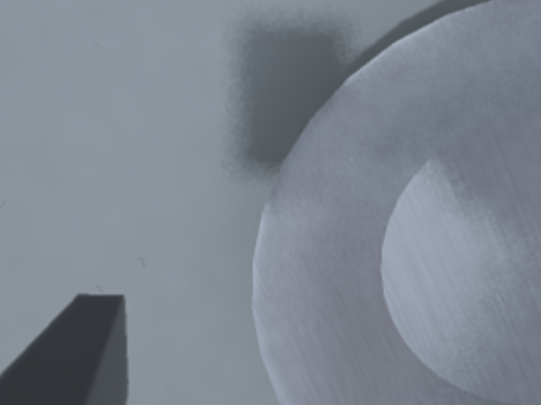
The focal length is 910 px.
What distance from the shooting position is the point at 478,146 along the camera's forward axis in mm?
225

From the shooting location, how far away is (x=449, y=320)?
0.794ft

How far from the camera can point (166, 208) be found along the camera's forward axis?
0.239 meters

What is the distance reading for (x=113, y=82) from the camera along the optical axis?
227 mm

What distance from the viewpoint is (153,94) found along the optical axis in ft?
0.748

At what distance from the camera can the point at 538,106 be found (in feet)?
0.721
